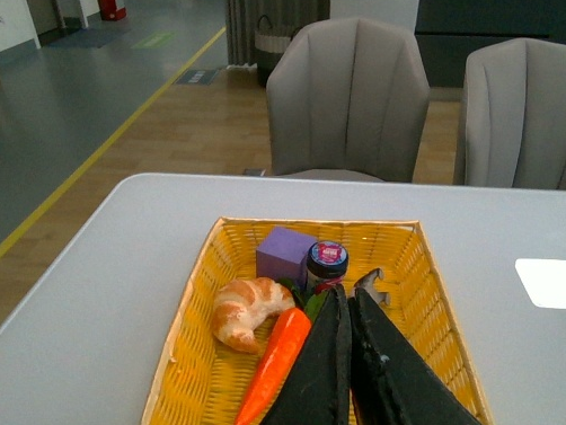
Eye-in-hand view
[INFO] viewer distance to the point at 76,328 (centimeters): 55.1
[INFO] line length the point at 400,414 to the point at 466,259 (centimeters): 63.3
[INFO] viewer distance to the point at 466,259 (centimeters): 64.3
